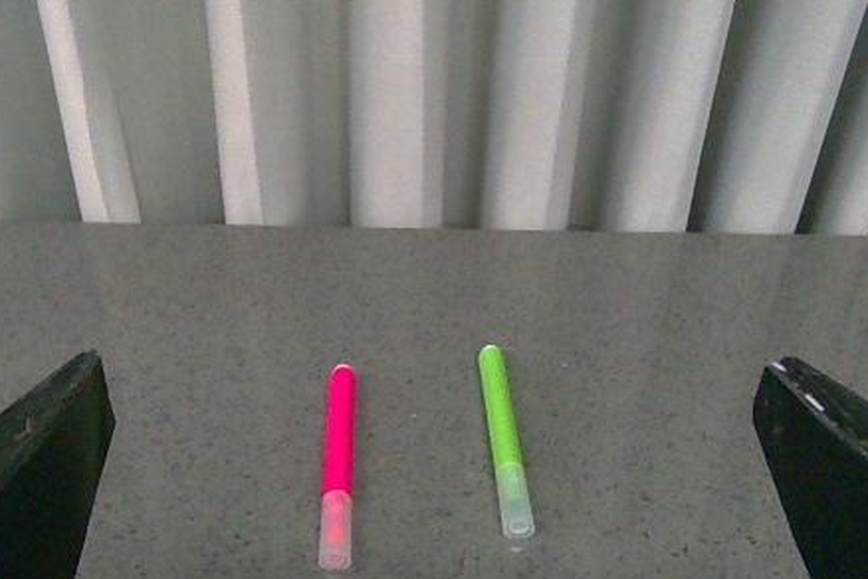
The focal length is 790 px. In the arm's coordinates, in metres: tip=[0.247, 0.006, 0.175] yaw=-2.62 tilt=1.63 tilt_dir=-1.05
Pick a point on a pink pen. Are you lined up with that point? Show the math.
Pink pen: pixel (341, 391)
Going straight down, the gripper lands: below the picture
Gap right in the picture ≈ -0.023 m
Gap up in the picture ≈ 0.288 m
Picture right, in the arm's axes = (cos(yaw), sin(yaw)) = (cos(-2.62), sin(-2.62)) = (-0.867, -0.498)
Picture up, in the arm's axes = (-sin(yaw), cos(yaw)) = (0.498, -0.867)
Move = gap right × picture right + gap up × picture up = -0.023 × (-0.867, -0.498) + 0.288 × (0.498, -0.867) = (0.163, -0.238) m
Target = tip + move = (0.247, 0.006) + (0.163, -0.238) = (0.410, -0.232) m
Length of the move = √(0.163² + (-0.238)²) = 0.288 m
Lined up (within 0.02 m)? 0.288 ≥ 0.02, so no
